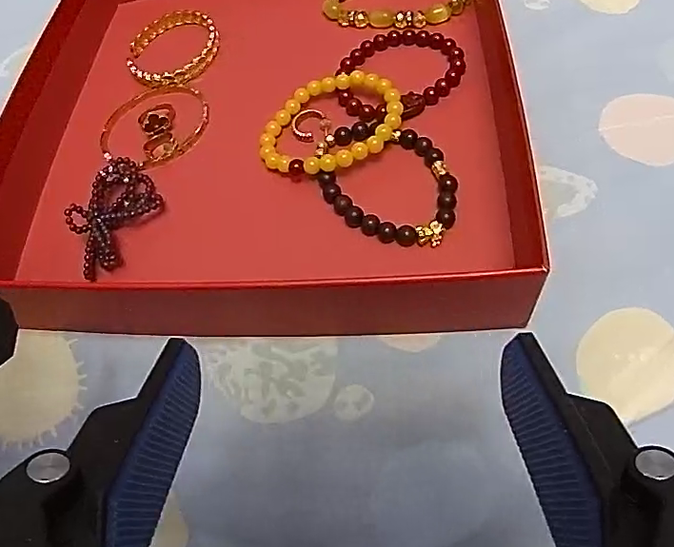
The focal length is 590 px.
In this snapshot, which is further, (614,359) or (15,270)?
(15,270)

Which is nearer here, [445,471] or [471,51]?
[445,471]

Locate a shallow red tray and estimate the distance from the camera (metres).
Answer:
[252,306], 0.206 metres

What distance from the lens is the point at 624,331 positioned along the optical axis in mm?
208

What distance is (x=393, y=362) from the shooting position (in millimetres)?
221

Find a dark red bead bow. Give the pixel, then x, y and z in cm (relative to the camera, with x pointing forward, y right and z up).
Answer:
(114, 211), at (26.8, -10.6, 2.8)

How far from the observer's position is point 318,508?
0.201m

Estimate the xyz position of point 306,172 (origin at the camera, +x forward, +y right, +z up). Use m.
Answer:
(0.265, -0.014, 0.046)

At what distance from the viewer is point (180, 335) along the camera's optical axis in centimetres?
23.8

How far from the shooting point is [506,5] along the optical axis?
295mm

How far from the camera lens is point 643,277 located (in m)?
0.215

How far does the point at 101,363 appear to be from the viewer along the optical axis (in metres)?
0.241

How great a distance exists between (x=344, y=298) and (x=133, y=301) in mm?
78

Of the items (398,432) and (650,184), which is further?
(650,184)

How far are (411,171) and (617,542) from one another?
0.675ft

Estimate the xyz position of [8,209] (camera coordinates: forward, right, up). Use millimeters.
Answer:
(261, -164, 28)

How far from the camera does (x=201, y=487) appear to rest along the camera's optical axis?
0.211 metres

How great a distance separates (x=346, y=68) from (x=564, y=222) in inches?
5.28

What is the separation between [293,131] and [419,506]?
176mm

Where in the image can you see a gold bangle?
(173, 45)
